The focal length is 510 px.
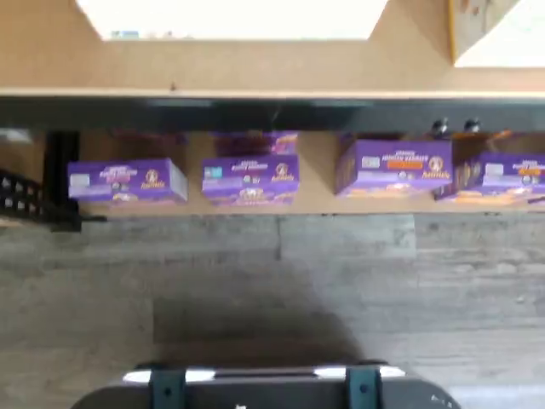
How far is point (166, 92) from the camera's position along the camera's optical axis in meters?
0.276

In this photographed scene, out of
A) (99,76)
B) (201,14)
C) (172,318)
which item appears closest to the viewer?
(201,14)

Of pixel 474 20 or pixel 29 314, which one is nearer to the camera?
pixel 474 20

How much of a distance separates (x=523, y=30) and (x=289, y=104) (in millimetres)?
122

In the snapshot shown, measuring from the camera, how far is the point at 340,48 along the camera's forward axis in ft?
0.917

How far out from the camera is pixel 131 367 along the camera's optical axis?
3.182ft

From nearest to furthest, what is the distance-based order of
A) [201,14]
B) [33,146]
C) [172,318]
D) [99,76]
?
[201,14]
[99,76]
[33,146]
[172,318]

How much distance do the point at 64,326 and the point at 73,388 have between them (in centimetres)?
11.4

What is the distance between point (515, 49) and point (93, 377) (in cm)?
93.2

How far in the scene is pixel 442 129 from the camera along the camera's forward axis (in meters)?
0.330

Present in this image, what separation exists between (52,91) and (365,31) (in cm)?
16.9

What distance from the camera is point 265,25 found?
0.259 meters

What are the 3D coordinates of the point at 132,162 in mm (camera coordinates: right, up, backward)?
(-206, 72, -720)

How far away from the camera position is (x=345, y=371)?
0.682 m

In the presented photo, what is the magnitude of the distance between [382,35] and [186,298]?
786 millimetres

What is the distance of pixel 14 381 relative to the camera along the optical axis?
0.962 metres

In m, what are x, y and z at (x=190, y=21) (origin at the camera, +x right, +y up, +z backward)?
(-0.044, 0.094, -0.253)

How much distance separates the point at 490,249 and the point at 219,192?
57.0cm

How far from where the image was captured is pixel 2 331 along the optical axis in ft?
3.179

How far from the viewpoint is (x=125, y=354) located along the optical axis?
97.1cm

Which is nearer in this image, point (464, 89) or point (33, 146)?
point (464, 89)

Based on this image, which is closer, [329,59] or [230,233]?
[329,59]

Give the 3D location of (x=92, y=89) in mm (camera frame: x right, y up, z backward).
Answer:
(-99, 65, -273)
